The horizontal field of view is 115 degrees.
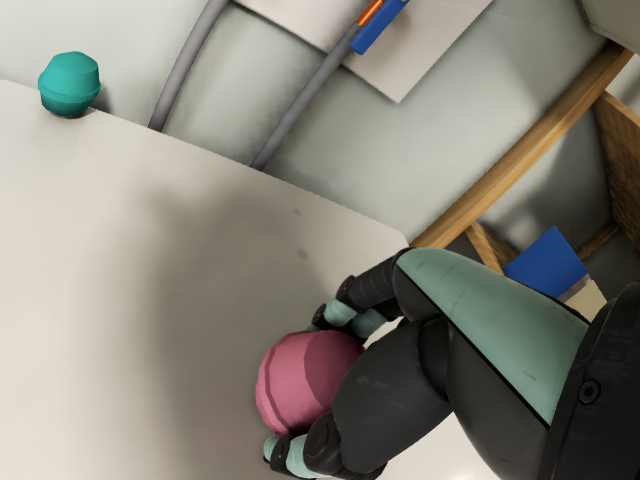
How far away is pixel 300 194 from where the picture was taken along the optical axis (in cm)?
38.6

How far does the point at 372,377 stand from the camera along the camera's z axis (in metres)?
0.074

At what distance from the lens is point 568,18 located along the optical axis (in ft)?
1.011

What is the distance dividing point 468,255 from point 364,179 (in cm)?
42.6

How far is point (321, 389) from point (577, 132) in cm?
73.6

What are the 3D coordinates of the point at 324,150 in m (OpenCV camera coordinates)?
(0.006, -0.127, 0.438)

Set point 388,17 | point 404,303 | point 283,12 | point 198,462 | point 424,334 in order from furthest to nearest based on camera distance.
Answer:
1. point 283,12
2. point 388,17
3. point 198,462
4. point 404,303
5. point 424,334

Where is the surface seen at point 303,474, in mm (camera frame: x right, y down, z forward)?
(-6, 85, 93)

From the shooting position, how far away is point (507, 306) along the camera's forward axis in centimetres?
5.9

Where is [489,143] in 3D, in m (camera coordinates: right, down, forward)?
(0.298, -0.170, 0.487)

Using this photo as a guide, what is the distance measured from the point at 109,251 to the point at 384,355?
19.0cm

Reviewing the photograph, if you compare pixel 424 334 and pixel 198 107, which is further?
pixel 198 107

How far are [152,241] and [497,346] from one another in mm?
222

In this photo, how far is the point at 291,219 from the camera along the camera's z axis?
33.8 cm

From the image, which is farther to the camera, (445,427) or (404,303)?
(445,427)

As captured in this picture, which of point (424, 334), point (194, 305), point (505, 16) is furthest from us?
point (505, 16)

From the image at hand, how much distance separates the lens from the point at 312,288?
0.937ft

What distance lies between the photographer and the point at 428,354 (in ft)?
0.227

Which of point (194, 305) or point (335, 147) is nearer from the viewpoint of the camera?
point (194, 305)

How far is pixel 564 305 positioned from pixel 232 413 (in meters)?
0.176

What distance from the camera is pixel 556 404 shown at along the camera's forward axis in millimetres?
37

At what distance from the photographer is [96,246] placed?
175mm

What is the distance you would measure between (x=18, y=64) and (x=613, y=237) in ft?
5.605
